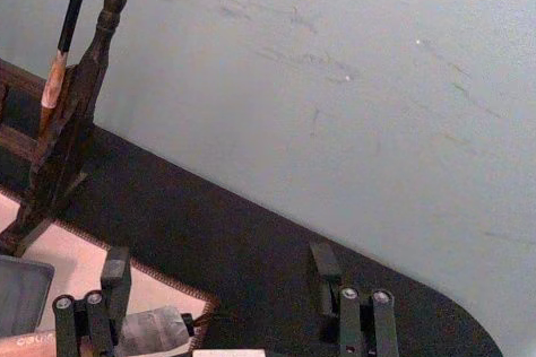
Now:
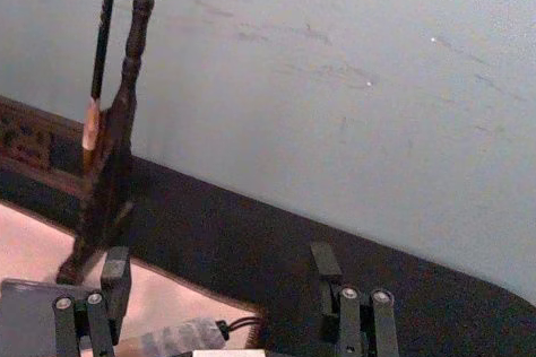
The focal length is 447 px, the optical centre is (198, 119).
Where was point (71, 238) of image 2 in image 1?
[16, 205]
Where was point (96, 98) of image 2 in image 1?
[64, 52]
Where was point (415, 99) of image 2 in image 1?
[391, 101]
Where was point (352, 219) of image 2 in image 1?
[310, 214]
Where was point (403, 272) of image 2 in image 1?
[354, 272]
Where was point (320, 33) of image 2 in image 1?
[306, 19]
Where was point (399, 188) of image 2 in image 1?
[361, 188]
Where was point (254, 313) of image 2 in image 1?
[206, 302]
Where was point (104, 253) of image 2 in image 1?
[51, 225]
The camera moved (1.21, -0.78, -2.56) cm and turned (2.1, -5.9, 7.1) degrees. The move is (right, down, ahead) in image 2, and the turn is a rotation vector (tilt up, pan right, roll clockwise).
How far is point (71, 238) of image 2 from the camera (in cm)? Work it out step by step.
Same point in image 1: (16, 205)
Lens distortion: small
Without the rotation = (16, 205) rotated by (-2.1, 5.9, -7.1) degrees = (79, 237)
Parallax in x = 79 − 71 = 8 px, too small to triangulate
Depth ≈ 37.0 cm
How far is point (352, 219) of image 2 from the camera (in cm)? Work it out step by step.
Same point in image 1: (310, 214)
Lens distortion: small
Without the rotation = (310, 214) rotated by (-2.1, 5.9, -7.1) degrees = (374, 217)
Parallax in x = 374 − 352 = 22 px
Pixels from centre = 374 − 198 = 176 px
Depth = (focal length × move right − pixels from centre × move ahead) / parallax = (447 × 1.21 − 176 × (-2.56)) / 22 = (540.87 − (-450.56)) / 22 = 991.43 / 22 = 45.1 cm
